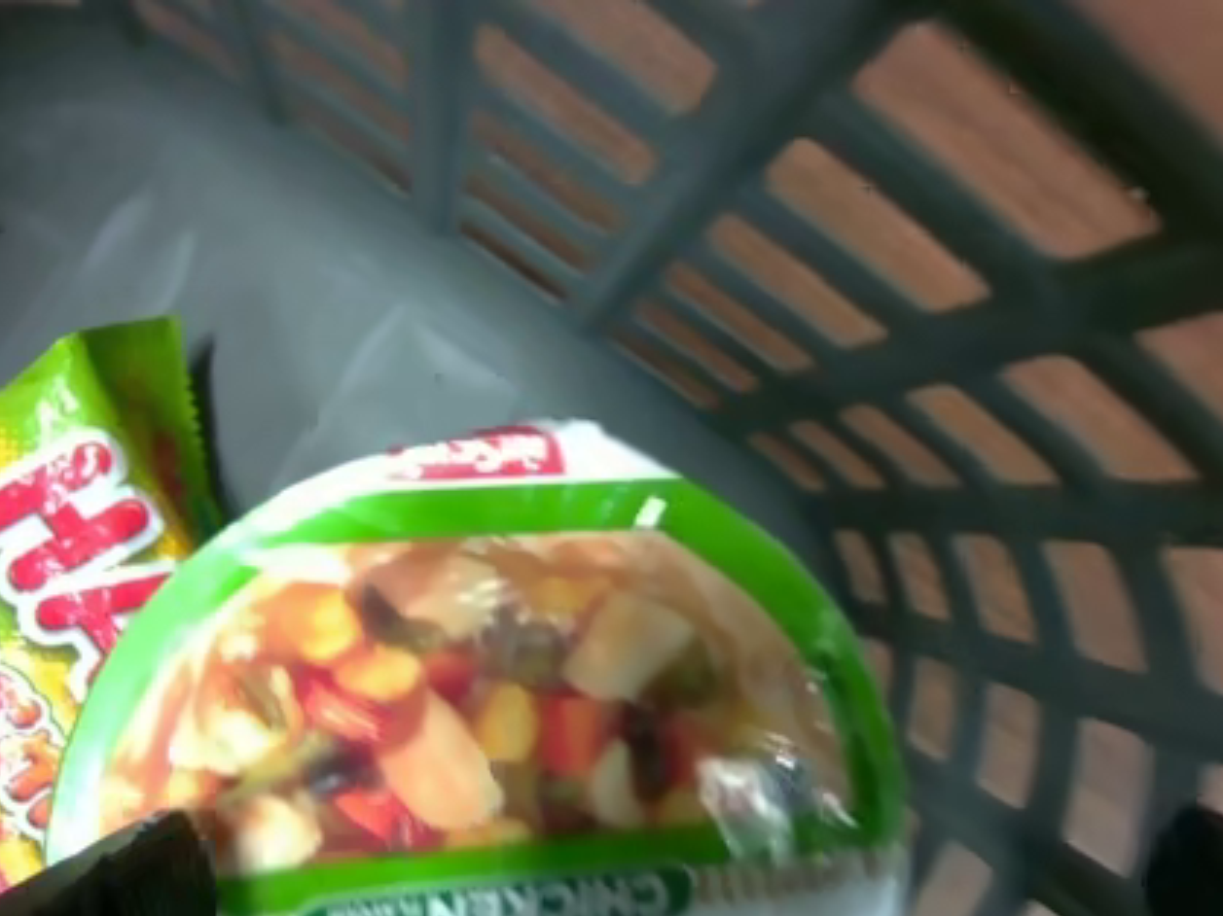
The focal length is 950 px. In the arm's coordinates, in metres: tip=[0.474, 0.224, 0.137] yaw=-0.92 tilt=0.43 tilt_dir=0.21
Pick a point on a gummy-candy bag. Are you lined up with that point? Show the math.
Gummy-candy bag: pixel (16, 587)
Spot straight below the gripper: (666, 841)
Error right in the image ~ -0.097 m
Error up in the image ~ 0.019 m
Image right, in the arm's axes = (cos(yaw), sin(yaw)) = (cos(-0.92), sin(-0.92)) = (0.606, -0.796)
Image up, in the arm's axes = (-sin(yaw), cos(yaw)) = (0.796, 0.606)
Move = error right * image right + error up * image up = -0.097 * (0.606, -0.796) + 0.019 * (0.796, 0.606) = (-0.044, 0.089) m
Goal = tip + move = (0.474, 0.224) + (-0.044, 0.089) = (0.430, 0.313) m
Length of the move = sqrt((-0.044)**2 + 0.089**2) = 0.099 m
Lined up (within 0.02 m)? 0.099 >= 0.02, so no
